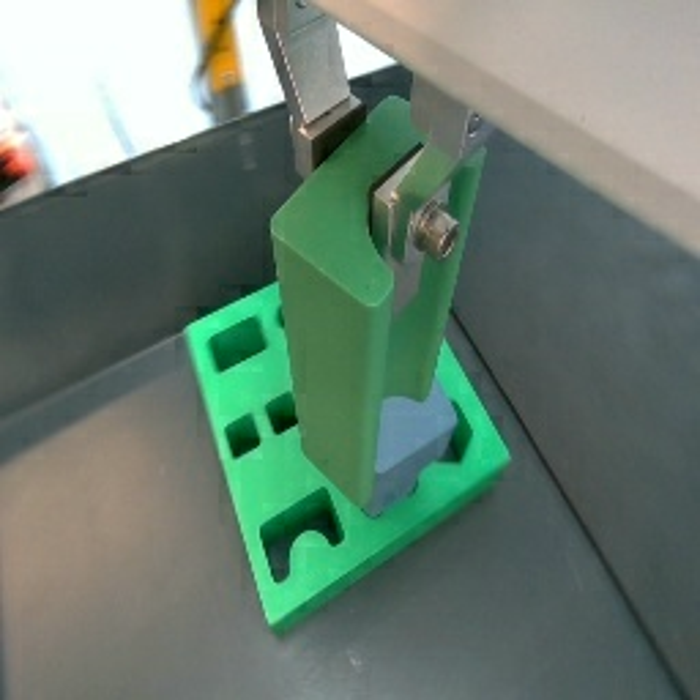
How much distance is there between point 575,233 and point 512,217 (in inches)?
2.60

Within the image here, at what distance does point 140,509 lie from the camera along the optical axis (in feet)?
1.306

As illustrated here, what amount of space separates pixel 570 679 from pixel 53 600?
44.0 cm

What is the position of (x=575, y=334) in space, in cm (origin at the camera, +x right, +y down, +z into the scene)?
(22.7, -1.1, 41.1)

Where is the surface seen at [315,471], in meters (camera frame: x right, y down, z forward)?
(-0.023, 0.079, 0.368)

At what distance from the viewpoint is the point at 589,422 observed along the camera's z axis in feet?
1.311

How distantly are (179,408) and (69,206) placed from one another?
17.3 cm

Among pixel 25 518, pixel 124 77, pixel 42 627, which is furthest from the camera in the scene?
pixel 124 77

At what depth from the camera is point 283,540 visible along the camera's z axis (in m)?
0.382

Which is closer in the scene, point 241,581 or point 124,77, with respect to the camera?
point 241,581

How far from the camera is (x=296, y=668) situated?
0.349m

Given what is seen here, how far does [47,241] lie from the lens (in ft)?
1.238

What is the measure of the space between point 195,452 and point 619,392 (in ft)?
1.321

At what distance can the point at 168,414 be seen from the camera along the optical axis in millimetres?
440

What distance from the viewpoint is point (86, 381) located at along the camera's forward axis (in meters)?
0.454

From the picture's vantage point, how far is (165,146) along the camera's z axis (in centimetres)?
39.8

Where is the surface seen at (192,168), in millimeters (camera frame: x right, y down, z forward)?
(-145, -132, 411)

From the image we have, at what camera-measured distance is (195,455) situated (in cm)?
42.3

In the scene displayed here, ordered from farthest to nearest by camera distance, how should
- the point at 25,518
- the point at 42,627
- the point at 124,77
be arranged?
1. the point at 124,77
2. the point at 25,518
3. the point at 42,627

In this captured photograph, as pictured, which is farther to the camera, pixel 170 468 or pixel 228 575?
pixel 170 468

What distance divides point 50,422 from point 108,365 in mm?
68

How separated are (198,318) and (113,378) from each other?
0.330ft

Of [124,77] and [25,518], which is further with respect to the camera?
[124,77]
